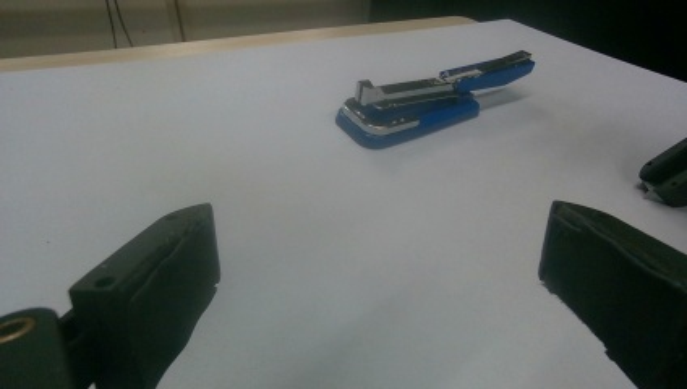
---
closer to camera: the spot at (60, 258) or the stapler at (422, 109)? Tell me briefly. Closer: the spot at (60, 258)
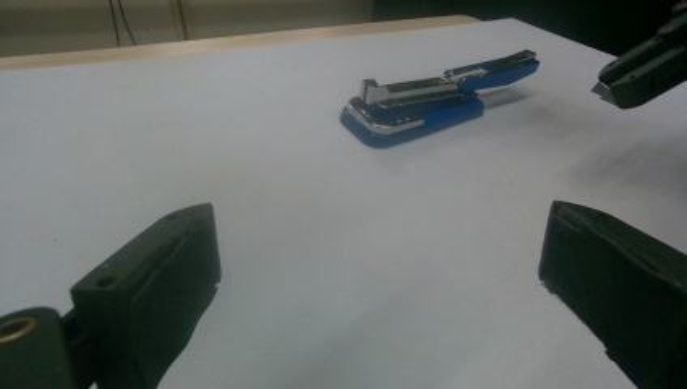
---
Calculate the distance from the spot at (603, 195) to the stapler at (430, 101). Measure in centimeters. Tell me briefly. Approximately 14.6 cm.
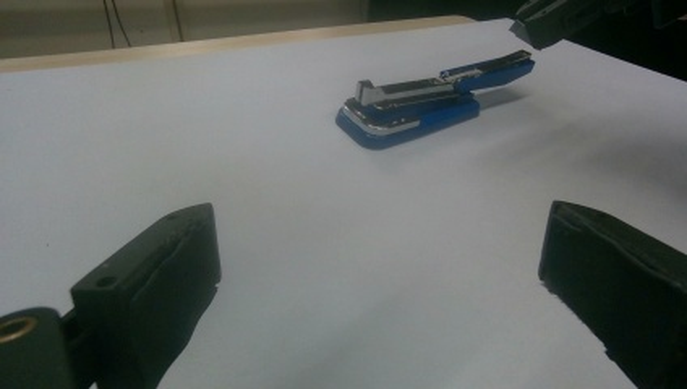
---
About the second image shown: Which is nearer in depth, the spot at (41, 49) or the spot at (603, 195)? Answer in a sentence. I'd say the spot at (603, 195).
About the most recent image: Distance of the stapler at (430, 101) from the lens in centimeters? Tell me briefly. 29.5 cm from the camera.
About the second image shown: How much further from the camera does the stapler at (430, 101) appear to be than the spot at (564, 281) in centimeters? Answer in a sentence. Depth difference is 21.2 cm.
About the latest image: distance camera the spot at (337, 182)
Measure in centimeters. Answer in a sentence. It's roughly 23.7 cm from the lens.
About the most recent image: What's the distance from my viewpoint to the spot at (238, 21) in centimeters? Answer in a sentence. I'd estimate 144.3 cm.
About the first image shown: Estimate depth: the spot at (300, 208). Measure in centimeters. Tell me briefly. Depth: 21.5 cm.
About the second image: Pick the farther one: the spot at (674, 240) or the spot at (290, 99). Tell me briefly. The spot at (290, 99), I'd say.
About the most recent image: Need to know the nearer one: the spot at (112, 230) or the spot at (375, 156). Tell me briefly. the spot at (112, 230)
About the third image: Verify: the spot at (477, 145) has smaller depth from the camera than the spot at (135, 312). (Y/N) N.
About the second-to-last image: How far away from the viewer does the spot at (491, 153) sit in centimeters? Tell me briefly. Looks like 28.0 cm.
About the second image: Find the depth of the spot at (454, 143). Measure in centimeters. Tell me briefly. Close to 28.5 cm.
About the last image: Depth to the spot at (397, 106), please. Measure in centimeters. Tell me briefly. Around 27.7 cm.
